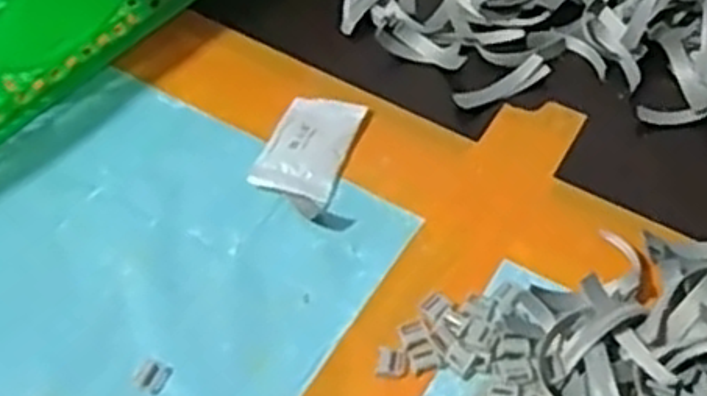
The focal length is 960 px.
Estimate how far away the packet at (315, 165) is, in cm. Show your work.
Edges: (355, 103), (307, 217)
Real span ~ 6.2 cm
Apparent span = sqrt((355 - 307)**2 + (217 - 103)**2) = 124 px
Depth = focal length * real span / apparent span = 960 * 6.2 / 124 = 48.0 cm
